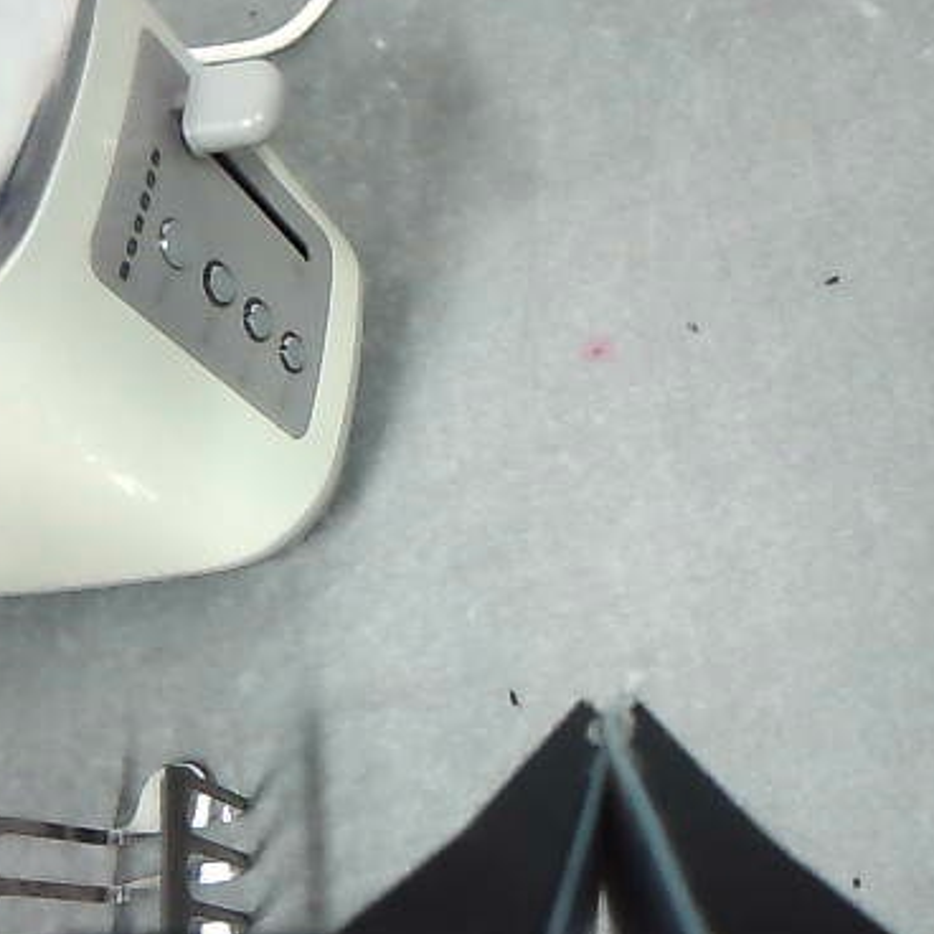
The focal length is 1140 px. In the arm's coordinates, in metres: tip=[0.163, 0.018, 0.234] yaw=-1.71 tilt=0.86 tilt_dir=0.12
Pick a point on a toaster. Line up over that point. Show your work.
Toaster: pixel (82, 303)
Where the gripper would land: (843, 920)
Error right in the picture ≈ -0.166 m
Error up in the picture ≈ 0.137 m
Picture right, in the arm's axes = (cos(yaw), sin(yaw)) = (cos(-1.71), sin(-1.71)) = (-0.139, -0.990)
Picture up, in the arm's axes = (-sin(yaw), cos(yaw)) = (0.990, -0.139)
Move = error right × picture right + error up × picture up = -0.166 × (-0.139, -0.990) + 0.137 × (0.990, -0.139) = (0.159, 0.145) m
Goal = tip + move = (0.163, 0.018) + (0.159, 0.145) = (0.322, 0.163) m
Length of the move = √(0.159² + 0.145²) = 0.215 m
Lined up to begin with (within 0.02 m)? 0.215 ≥ 0.02, so no
